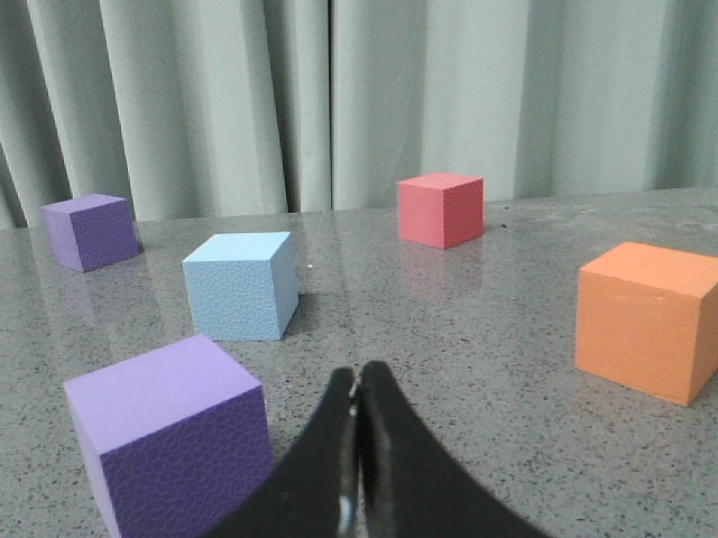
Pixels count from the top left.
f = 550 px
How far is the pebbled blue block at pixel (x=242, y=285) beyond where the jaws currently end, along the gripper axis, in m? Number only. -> 0.241
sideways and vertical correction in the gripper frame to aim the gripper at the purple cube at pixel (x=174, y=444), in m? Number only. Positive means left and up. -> 0.068, -0.062
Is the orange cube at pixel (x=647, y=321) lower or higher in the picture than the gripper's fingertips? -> higher
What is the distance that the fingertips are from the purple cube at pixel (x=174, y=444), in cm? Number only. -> 11.2
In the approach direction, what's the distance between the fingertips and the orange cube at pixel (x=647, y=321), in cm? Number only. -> 15.6
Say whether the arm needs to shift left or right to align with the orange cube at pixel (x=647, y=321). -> right
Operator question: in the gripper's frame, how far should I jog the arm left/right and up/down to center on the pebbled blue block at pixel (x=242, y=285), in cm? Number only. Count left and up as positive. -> 8.0, -7.7
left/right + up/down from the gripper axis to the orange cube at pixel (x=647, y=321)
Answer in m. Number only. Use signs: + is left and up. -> -0.144, -0.059
